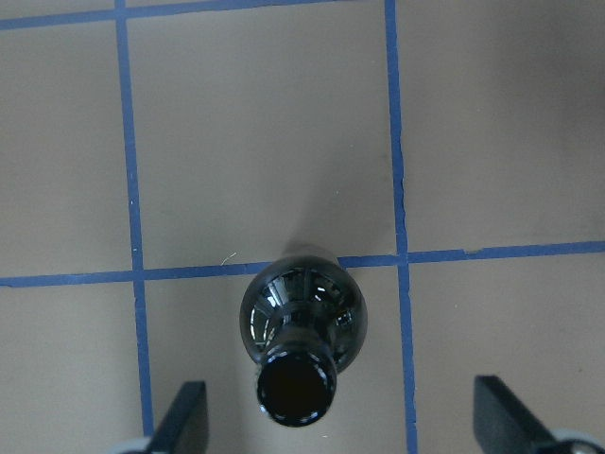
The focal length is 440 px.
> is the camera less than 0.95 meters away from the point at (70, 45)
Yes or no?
yes
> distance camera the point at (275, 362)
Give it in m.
0.149
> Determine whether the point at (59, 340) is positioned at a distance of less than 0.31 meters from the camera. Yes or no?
no
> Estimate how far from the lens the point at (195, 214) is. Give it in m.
0.401
